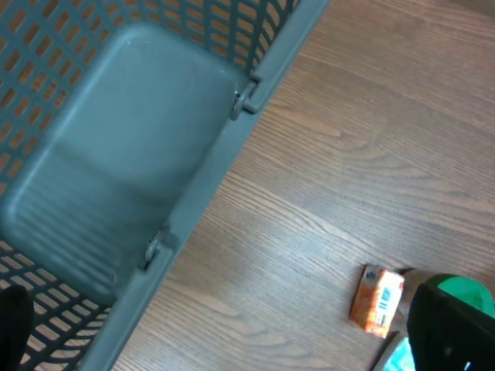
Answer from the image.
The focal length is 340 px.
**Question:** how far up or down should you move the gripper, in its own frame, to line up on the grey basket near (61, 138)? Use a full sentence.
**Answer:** The up/down move of the end effector in its own frame that lines it up with the grey basket near (61, 138) is 7.2 cm down.

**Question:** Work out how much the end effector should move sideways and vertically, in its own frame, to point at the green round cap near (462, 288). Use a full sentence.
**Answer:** The in-plane displacement from the gripper axis to the green round cap near (462, 288) amounts to 26.5 cm to the right and 17.7 cm down.

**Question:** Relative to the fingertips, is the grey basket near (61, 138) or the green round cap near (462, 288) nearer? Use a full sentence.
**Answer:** The fingertips lie closer to one of the grey basket near (61, 138) and the green round cap near (462, 288): the green round cap.

